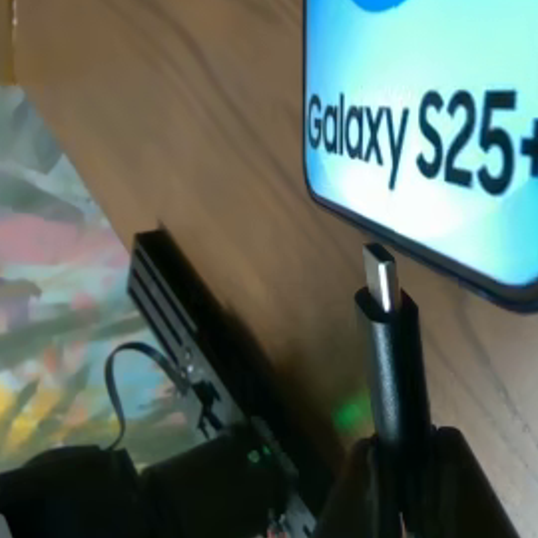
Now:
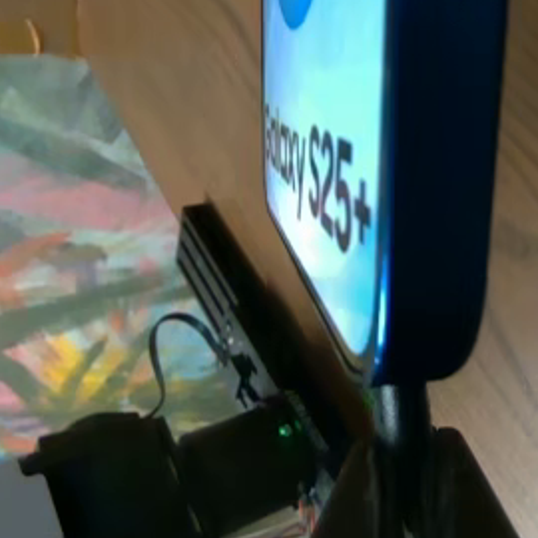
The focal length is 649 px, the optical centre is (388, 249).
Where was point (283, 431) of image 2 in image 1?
[252, 457]
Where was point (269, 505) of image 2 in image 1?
[238, 535]
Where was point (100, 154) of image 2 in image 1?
[35, 185]
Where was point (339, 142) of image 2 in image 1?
[487, 94]
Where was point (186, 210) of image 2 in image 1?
[138, 237]
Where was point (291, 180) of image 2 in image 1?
[375, 155]
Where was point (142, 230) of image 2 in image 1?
[79, 263]
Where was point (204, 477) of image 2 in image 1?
[171, 509]
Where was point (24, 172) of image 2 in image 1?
out of view
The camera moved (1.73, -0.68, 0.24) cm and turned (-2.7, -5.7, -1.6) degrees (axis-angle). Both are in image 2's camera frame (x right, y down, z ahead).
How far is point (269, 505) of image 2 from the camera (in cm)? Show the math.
Match in image 1: (238, 535)
Lens distortion: small
Corrected for the turn = (238, 535) rotated by (2.7, 5.7, 1.6) degrees = (300, 491)
Parallax in x = 300 − 269 = 31 px
Pixels from centre = 300 − 388 = -88 px
Depth = (focal length × move right − pixels from centre × move ahead) ÷ parallax = (649 × 1.73 − (-88) × 0.24) ÷ 31 = (1122.77 − (-21.12)) ÷ 31 = 1143.89 ÷ 31 = 36.9 cm
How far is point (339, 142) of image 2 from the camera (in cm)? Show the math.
Match in image 1: (487, 94)
Lens distortion: small
Corrected for the turn = (487, 94) rotated by (2.7, 5.7, 1.6) degrees = (561, 61)
Parallax in x = 561 − 339 = 222 px
Pixels from centre = 561 − 388 = 173 px
Depth = (focal length × move right − pixels from centre × move ahead) ÷ parallax = (649 × 1.73 − 173 × 0.24) ÷ 222 = (1122.77 − 41.52) ÷ 222 = 1081.25 ÷ 222 = 4.9 cm
